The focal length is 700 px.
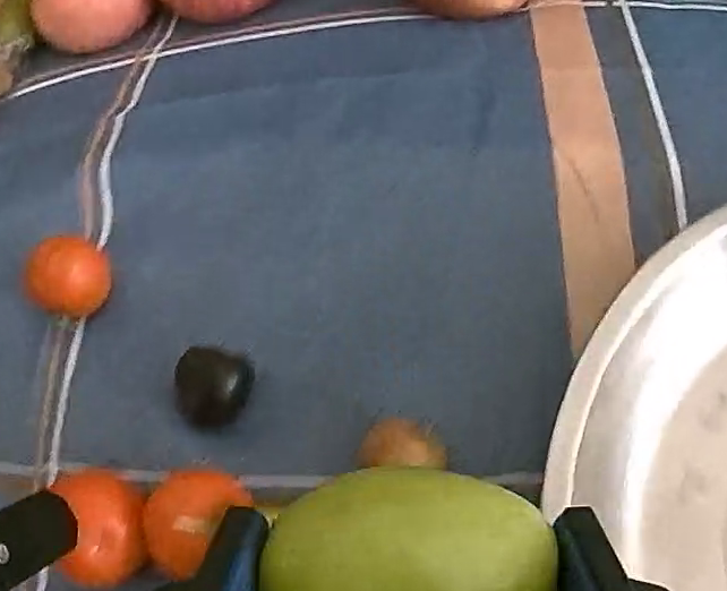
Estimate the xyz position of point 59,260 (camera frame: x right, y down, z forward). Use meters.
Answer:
(-0.119, -0.015, 0.255)

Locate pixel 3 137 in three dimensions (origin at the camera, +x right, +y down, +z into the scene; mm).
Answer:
(-202, -91, 348)

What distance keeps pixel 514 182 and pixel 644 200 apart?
0.05 m

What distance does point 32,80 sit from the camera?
36.8 cm

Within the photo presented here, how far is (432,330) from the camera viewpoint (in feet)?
0.79

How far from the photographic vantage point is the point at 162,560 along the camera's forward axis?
0.654 ft

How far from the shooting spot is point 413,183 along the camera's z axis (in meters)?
0.27

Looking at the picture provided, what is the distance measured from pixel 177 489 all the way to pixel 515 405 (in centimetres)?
11.1

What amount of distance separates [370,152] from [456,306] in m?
0.08

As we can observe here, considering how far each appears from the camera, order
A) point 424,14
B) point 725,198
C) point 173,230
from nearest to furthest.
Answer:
point 725,198
point 173,230
point 424,14

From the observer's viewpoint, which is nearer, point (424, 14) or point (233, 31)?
point (424, 14)

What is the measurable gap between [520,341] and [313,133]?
12.8 cm

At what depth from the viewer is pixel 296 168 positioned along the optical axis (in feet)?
0.93

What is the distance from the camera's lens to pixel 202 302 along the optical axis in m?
0.27

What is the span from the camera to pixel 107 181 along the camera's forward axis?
30.6cm

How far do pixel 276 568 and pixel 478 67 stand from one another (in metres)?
0.24

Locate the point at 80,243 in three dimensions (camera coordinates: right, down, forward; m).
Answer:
(-0.113, -0.022, 0.262)

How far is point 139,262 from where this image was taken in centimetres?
28.2

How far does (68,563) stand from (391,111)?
0.21 metres

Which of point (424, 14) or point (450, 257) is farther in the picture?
point (424, 14)

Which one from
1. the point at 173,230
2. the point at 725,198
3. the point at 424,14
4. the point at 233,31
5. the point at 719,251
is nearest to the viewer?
the point at 719,251

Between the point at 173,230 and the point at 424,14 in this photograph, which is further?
the point at 424,14

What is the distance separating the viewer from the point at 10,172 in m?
0.33
